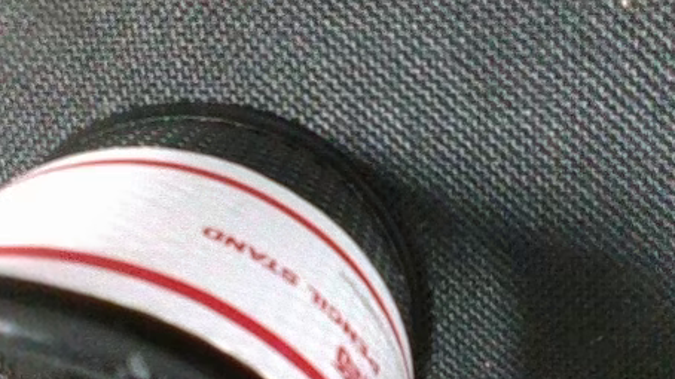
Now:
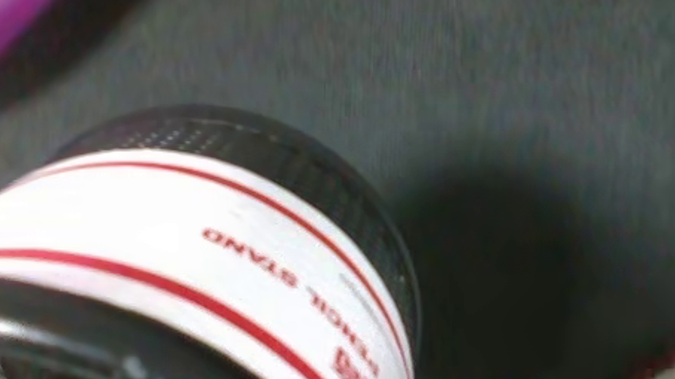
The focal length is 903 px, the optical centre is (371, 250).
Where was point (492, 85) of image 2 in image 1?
out of view
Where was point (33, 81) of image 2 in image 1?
out of view
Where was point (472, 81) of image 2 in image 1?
out of view
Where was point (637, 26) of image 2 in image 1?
out of view
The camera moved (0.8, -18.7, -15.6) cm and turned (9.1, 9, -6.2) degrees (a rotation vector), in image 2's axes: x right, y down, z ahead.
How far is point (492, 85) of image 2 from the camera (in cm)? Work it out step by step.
Same point in image 1: out of view, so can't triangulate
Estimated depth: about 28.3 cm
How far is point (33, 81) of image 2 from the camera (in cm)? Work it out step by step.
Same point in image 1: out of view, so can't triangulate
Estimated depth: about 28.2 cm
